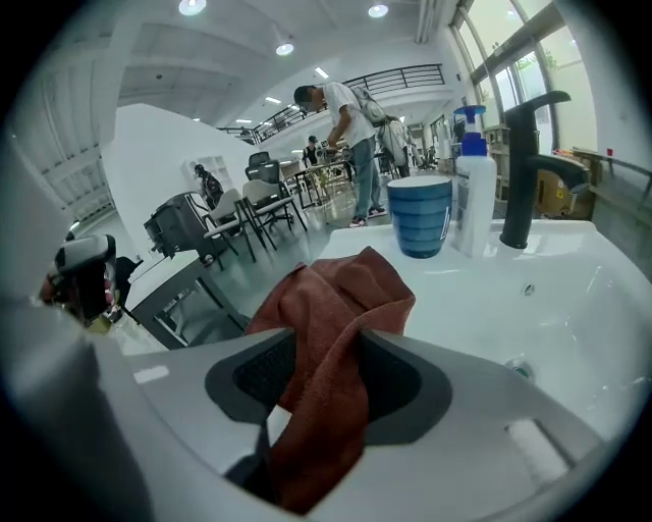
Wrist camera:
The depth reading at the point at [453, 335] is 10.2 cm.
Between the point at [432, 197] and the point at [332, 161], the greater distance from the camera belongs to the point at [332, 161].
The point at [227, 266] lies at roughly 162.8 cm from the camera.
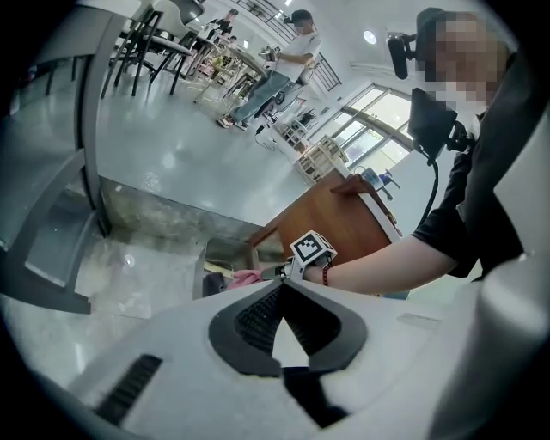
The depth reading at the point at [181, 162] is 51.4 cm.
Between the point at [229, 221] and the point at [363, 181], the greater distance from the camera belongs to the point at [229, 221].
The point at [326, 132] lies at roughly 438.6 cm from the camera.
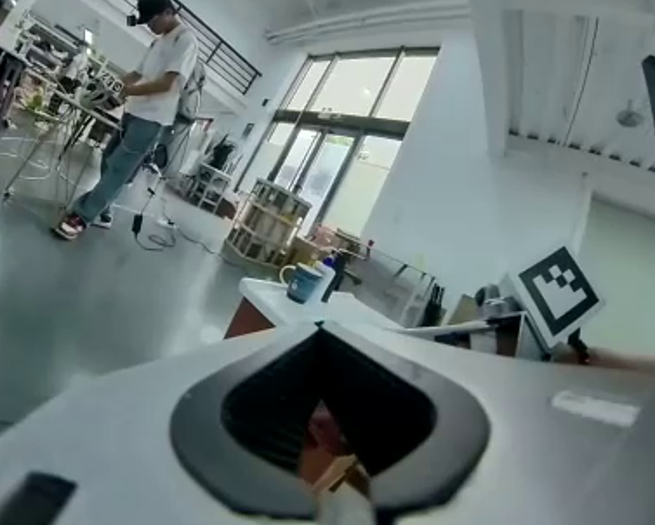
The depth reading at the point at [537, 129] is 220.4 cm.
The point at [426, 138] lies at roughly 319.1 cm from the camera.
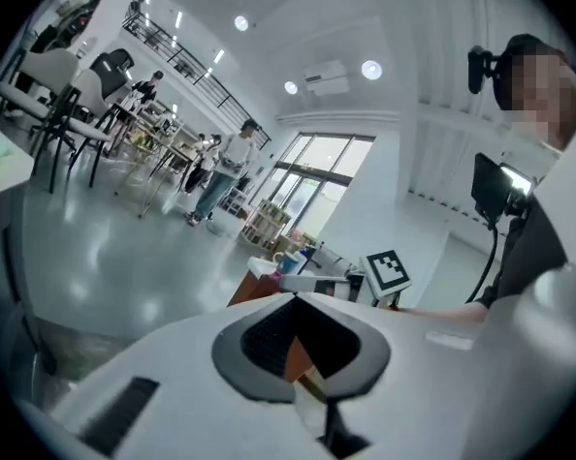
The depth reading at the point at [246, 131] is 179.0 cm.
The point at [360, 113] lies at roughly 343.3 cm from the camera.
